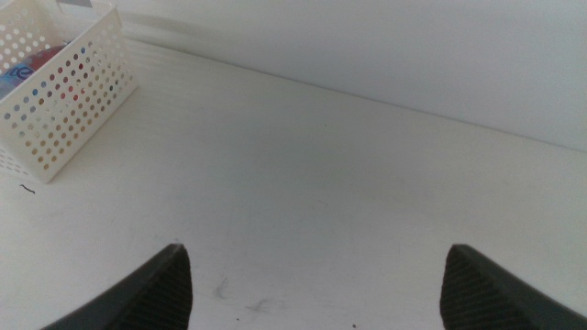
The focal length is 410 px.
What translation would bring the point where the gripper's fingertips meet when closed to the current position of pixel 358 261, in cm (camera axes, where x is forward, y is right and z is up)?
(36.8, 6.9, -8.2)

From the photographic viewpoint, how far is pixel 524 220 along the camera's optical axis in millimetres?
509

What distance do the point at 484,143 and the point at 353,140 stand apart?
186 mm

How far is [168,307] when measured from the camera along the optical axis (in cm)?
10.0

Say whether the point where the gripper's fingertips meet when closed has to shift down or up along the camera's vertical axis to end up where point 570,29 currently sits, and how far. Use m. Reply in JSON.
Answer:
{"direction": "up", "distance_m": 0.182}

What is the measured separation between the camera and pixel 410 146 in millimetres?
603

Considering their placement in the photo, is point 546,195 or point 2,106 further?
point 546,195

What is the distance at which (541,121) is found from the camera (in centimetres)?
56.2

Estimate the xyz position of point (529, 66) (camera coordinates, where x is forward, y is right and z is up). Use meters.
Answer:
(0.515, 0.291, 0.122)

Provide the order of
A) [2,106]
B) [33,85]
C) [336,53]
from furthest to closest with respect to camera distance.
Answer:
[336,53] → [33,85] → [2,106]

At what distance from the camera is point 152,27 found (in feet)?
2.615

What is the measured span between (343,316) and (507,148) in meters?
0.341

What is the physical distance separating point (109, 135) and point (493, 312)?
0.652 m

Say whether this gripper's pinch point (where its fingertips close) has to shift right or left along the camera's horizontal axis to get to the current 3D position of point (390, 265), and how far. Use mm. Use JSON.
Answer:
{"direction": "right", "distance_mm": 105}

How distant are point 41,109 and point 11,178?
0.134 m

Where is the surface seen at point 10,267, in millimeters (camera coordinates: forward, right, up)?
(507, -345, -125)

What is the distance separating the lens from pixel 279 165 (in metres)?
0.595

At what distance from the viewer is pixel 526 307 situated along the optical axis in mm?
83

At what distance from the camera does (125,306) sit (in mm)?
82

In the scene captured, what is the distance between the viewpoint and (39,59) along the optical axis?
61.2 centimetres

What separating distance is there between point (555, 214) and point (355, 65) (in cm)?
33.6

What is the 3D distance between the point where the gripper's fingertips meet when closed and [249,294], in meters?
0.373

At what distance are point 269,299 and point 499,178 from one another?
0.341m

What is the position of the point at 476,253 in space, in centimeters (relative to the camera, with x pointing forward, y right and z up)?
(11.0, 4.8, -2.3)

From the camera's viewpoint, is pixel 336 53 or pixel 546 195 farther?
pixel 336 53

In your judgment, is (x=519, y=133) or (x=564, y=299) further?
(x=519, y=133)

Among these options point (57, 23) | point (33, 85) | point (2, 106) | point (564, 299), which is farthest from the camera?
point (57, 23)
